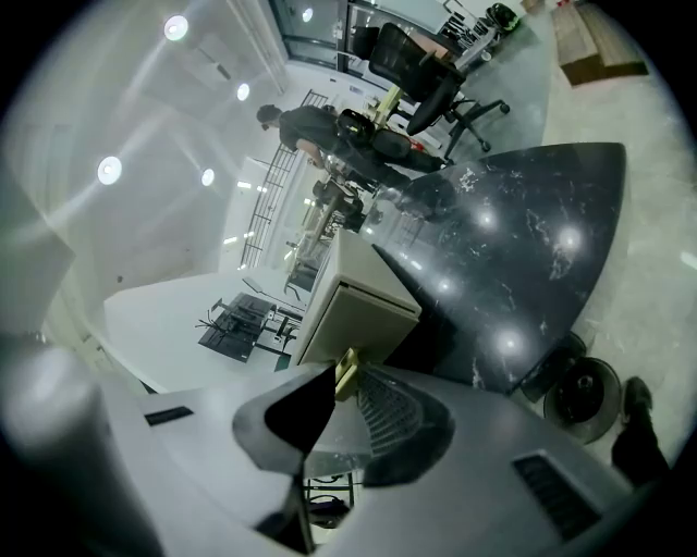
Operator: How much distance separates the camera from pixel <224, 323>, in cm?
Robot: Roughly 180.7cm.
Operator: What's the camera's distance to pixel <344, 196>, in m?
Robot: Pixel <344, 196> sits about 2.429m away.
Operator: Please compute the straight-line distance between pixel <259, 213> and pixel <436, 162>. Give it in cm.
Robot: I'd say 569.1cm.
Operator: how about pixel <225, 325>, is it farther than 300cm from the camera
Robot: no
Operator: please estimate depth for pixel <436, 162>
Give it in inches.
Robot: Roughly 39.4in.
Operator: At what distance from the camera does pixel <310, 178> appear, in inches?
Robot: Pixel <310, 178> sits about 199.0in away.
